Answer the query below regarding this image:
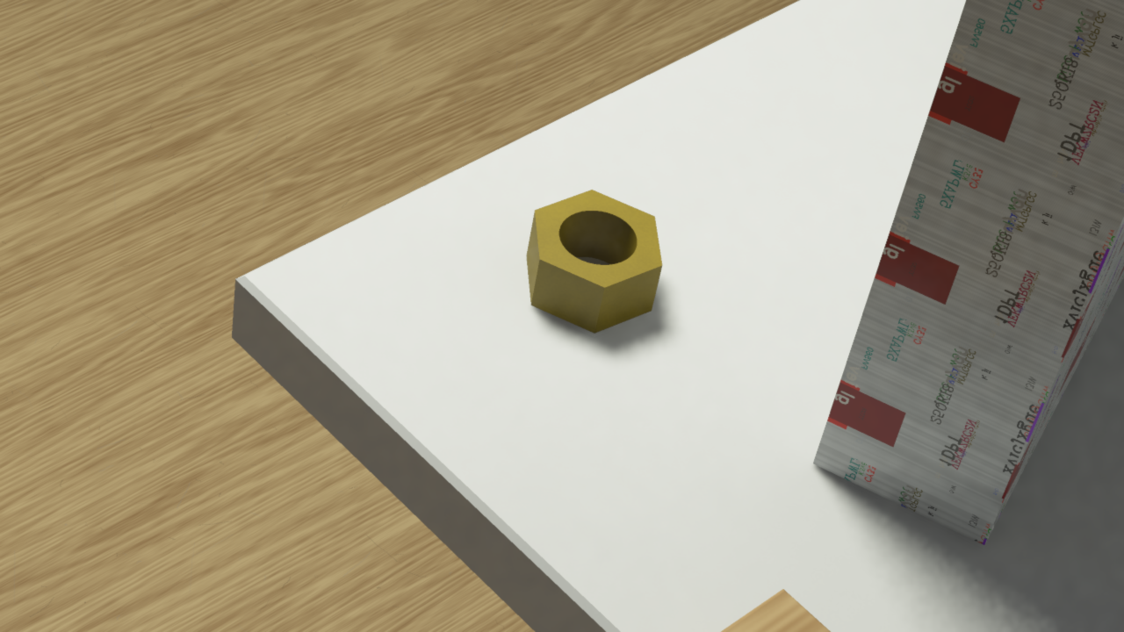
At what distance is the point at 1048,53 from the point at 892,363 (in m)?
0.119

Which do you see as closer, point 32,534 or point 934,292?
point 934,292

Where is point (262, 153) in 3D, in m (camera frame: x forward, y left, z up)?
(1.777, 0.226, 0.123)

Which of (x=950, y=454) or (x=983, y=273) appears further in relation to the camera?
(x=950, y=454)

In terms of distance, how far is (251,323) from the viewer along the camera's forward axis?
2.404ft

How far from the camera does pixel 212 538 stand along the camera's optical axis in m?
1.511

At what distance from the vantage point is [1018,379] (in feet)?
2.125

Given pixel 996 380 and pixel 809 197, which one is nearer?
pixel 996 380

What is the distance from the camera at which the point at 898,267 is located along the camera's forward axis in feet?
2.112

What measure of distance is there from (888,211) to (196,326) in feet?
3.033

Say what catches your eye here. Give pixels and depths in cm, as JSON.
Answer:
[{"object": "nut", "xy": [601, 240], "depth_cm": 75.0}]

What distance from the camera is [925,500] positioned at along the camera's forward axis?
2.270 ft

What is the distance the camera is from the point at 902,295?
2.130ft

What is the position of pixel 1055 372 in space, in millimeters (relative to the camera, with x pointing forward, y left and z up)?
(640, -134, -15)

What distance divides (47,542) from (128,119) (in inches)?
16.24

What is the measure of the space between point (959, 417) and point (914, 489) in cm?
3.5

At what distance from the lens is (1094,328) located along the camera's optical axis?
746 mm

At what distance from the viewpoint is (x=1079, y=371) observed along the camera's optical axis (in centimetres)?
75.1
